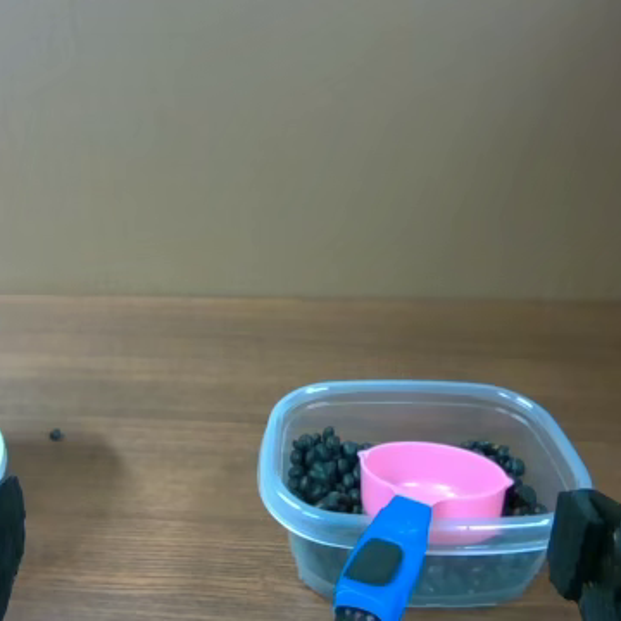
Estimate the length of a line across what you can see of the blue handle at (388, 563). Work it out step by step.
Real size: about 2.4 cm
Edge pixels: (355, 550), (418, 576)
Size in pixels = sqrt((418 - 355)^2 + (576 - 550)^2) = 68 px
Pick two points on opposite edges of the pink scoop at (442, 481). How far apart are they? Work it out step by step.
Real size: about 7.5 cm
Edge pixels: (361, 481), (511, 481)
Size in pixels = 511 - 361 = 150 px
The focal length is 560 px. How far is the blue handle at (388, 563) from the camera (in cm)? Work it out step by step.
Distance = focal length * real size / size in pixels = 560 * 2.4 / 68 = 19.8 cm
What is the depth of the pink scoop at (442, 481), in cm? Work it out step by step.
Distance = focal length * real size / size in pixels = 560 * 7.5 / 150 = 28.0 cm
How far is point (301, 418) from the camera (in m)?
0.329
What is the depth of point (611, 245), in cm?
61.0
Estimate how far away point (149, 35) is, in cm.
53.2
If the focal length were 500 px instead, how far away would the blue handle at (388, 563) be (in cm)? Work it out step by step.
Distance = focal length * real size / size in pixels = 500 * 2.4 / 68 = 17.6 cm
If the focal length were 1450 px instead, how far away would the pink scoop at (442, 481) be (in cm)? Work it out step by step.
Distance = focal length * real size / size in pixels = 1450 * 7.5 / 150 = 72.5 cm
